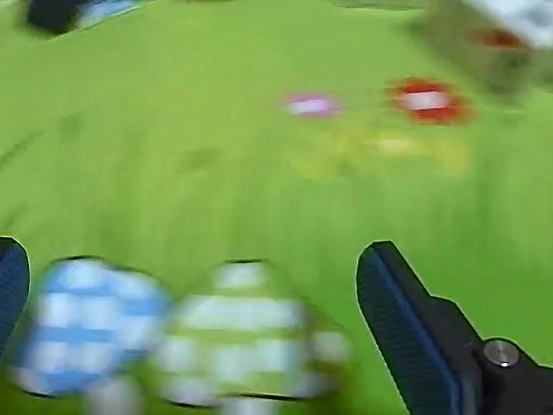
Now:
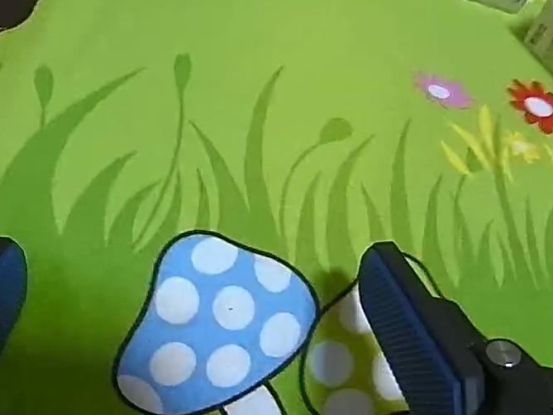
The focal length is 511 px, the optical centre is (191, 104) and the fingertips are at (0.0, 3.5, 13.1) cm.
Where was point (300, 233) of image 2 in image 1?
[169, 250]
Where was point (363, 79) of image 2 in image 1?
[233, 108]
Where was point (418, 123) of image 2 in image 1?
[283, 139]
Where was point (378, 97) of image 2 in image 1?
[245, 121]
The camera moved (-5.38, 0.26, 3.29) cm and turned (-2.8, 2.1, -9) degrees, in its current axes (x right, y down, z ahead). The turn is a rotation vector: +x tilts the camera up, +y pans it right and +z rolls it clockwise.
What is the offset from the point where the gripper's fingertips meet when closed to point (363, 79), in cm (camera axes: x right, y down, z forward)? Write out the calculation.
Same point in image 1: (233, 108)
Lens distortion: small
Corrected for the turn = (233, 108) rotated by (2.8, -2.1, 9) degrees = (215, 88)
Shift in x = 215 - 363 = -148 px
Pixels from centre = 215 - 191 = 24 px
Depth = (focal length * move right - pixels from centre * move ahead) / shift = (511 * (-5.38) - 24 * 3.29) / (-148) = (-2749.18 - 78.96) / (-148) = -2828.14 / (-148) = 19.1 cm
Right of the camera ~ 6.7 cm
Down from the camera ~ -1.0 cm
Offset = (right, down, depth) - fingertips = (6.7, -1.0, 19.1) - (0.0, 3.5, 13.1) = (6.7, -4.5, 6.0) cm
Between the fingers? no
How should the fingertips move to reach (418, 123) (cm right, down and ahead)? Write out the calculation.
Same point in image 1: (283, 139)
Lens distortion: too large to triangulate
Depth ~ 17.1 cm
Right of the camera ~ 8.2 cm
Down from the camera ~ 0.7 cm
Offset = (right, down, depth) - fingertips = (8.2, 0.7, 17.1) - (0.0, 3.5, 13.1) = (8.2, -2.8, 4.0) cm
Between the fingers? no
